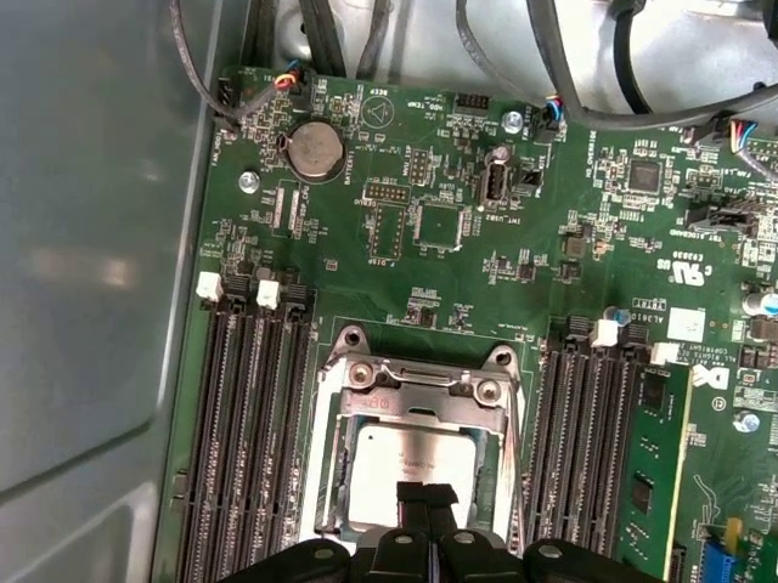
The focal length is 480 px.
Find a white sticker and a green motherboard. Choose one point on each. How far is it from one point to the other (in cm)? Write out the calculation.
White sticker: at (685, 323), depth ~ 17.7 cm
Green motherboard: at (400, 293), depth ~ 17.9 cm
Offset across the image ~ 10.7 cm
Depth offset = 17.9 - 17.7 = 0.2 cm
Total distance = sqrt(offset across the image**2 + depth offset**2) = sqrt(10.7**2 + 0.2**2) = 10.7 cm
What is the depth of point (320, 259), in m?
0.179
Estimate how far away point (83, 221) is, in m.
0.118
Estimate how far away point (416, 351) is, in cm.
17.8
